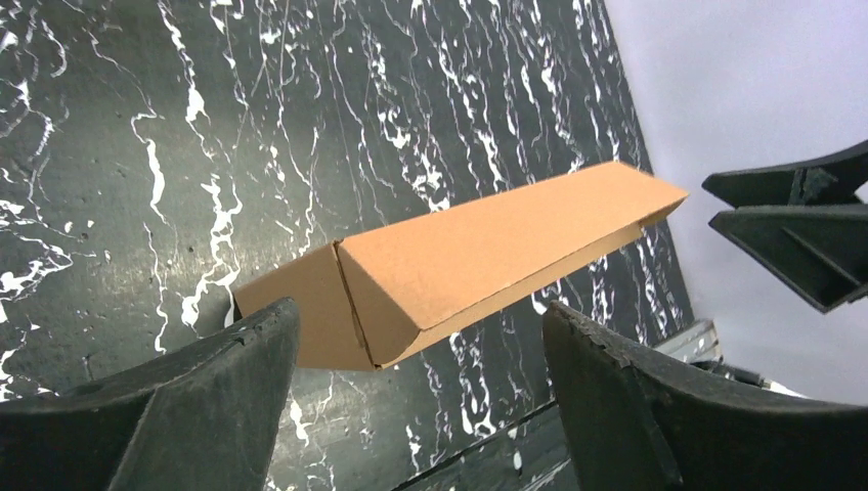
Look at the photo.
Along the tool's pointing axis, how far past the tip is the box at (393, 286)?
A: 13 mm
B: 55 mm
C: 111 mm
D: 27 mm
D
Does the box at (393, 286) appear on the left or right relative to the tool tip?
A: left
B: right
A
